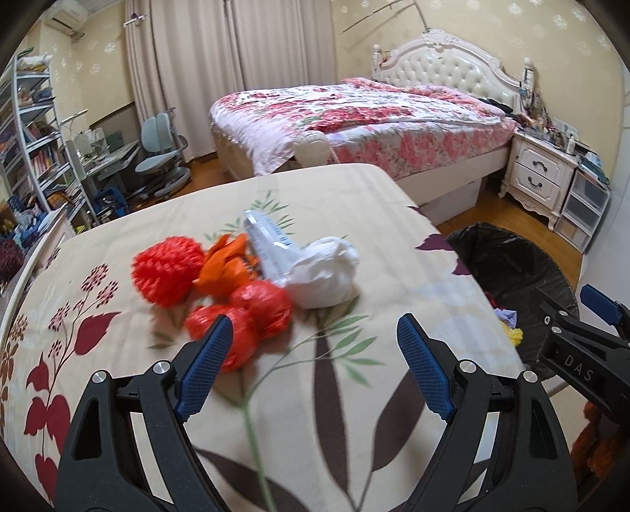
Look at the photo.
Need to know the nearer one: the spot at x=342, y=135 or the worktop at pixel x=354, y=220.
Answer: the worktop at pixel x=354, y=220
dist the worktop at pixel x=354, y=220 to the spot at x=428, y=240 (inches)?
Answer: 3.3 in
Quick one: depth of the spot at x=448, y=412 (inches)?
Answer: 2.2 in
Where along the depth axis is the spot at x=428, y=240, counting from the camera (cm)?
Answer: 23.2 cm
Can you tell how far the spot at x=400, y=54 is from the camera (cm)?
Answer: 184.7 cm
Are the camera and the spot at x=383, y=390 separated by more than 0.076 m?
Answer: yes
